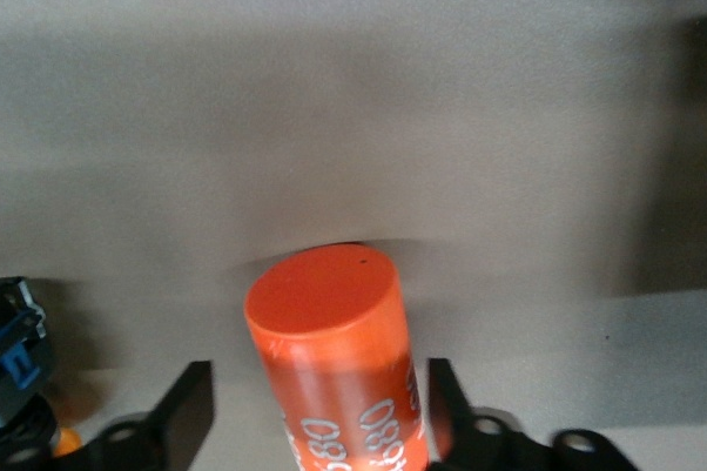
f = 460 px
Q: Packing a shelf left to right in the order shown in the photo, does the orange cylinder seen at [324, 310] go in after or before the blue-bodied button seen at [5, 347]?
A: After
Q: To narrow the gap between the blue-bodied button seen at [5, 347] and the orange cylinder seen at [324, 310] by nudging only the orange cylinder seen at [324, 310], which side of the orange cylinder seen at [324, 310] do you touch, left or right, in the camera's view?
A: Right
